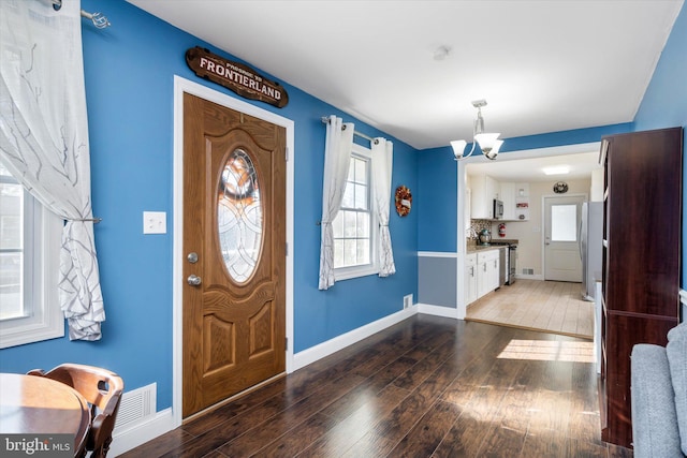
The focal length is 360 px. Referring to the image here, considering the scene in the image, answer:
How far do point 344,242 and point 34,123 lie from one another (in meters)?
2.75

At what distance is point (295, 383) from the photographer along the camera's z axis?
285 cm

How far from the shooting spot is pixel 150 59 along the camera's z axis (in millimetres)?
2074

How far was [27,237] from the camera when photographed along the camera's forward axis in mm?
1640

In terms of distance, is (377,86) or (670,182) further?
(377,86)

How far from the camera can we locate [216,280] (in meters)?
2.43

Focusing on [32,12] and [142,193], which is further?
[142,193]

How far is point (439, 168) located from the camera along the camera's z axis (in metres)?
5.16

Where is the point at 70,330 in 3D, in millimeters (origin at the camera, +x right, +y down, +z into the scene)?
(-1319, 492, 1728)

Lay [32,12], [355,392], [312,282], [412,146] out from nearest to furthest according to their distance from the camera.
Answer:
[32,12] → [355,392] → [312,282] → [412,146]

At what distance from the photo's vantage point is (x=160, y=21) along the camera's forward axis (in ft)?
6.97

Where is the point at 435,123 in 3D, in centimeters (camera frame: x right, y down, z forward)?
(104, -119, 405)

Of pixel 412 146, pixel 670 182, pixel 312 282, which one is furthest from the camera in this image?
pixel 412 146

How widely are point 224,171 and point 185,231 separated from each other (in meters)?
0.51

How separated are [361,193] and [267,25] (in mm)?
2277

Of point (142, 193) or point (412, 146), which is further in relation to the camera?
point (412, 146)

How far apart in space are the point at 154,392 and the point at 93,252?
898mm

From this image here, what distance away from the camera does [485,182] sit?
720 cm

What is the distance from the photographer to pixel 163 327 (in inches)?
84.0

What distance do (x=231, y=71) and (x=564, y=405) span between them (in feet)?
10.9

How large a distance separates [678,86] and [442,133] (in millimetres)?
2625

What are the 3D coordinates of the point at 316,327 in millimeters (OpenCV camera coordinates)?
(-256, 925, 3352)

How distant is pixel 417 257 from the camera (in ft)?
17.4
